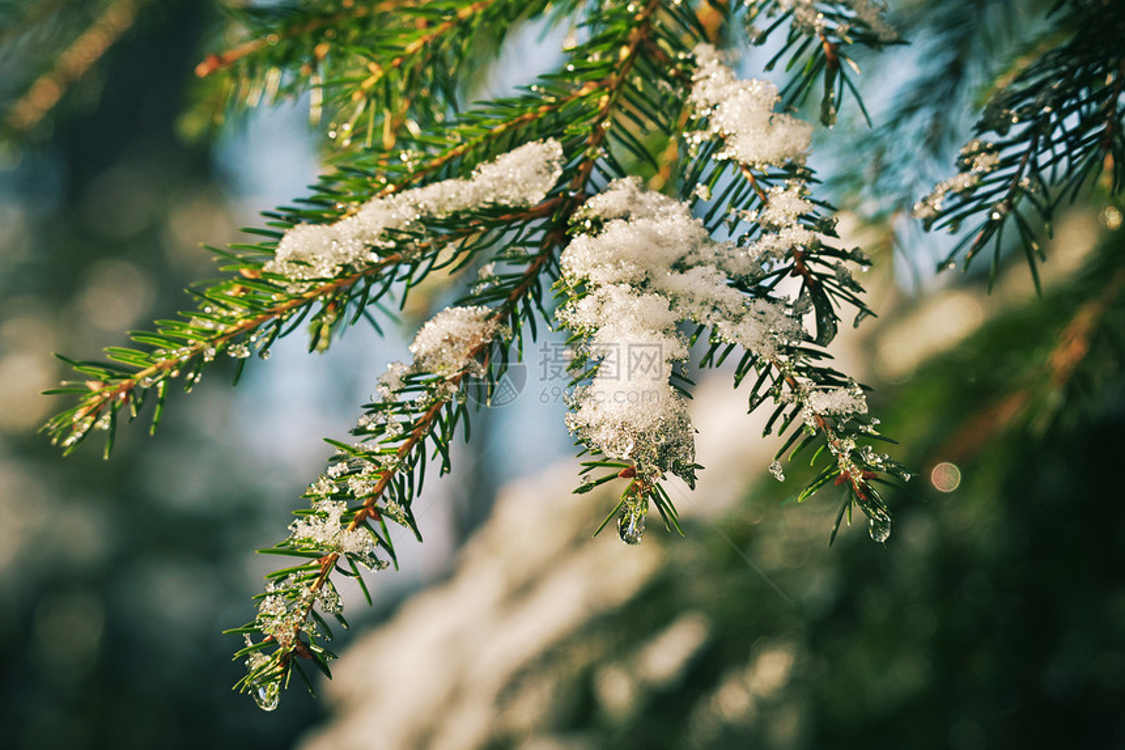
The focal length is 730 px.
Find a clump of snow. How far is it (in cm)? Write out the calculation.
Pixel: (412, 207)
Endpoints: (263, 270), (561, 157)
Size in pixels = sqrt((561 - 263)^2 + (270 - 157)^2) = 319 px
Actual size ≈ 7.7 cm
Distance from the camera = focal length * actual size / size in pixels = 730 * 7.7 / 319 = 17.6 cm
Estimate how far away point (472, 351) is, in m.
0.165
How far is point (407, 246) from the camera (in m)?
0.172
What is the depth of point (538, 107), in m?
0.201
